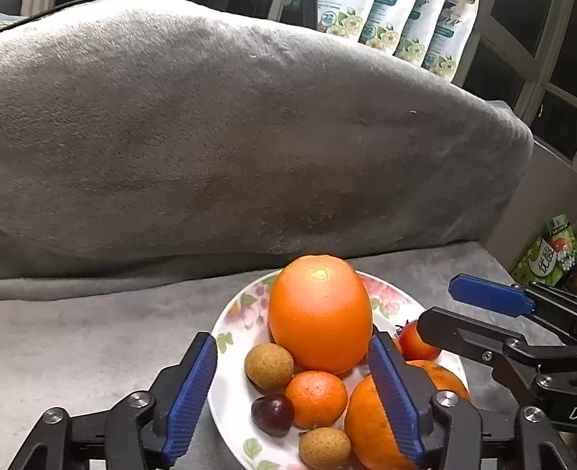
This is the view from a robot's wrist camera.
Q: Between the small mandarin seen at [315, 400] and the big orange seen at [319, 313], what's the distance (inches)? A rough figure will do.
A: 2
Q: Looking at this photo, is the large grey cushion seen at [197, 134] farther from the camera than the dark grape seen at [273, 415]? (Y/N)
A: Y.
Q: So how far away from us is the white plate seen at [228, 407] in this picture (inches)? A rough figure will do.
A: 6
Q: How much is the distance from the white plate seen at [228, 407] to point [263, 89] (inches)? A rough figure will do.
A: 7
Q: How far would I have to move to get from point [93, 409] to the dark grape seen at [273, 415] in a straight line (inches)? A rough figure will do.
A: 4
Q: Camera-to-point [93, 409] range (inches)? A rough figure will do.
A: 5
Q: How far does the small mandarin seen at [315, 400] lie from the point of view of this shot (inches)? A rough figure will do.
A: 6
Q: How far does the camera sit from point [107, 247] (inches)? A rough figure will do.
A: 8
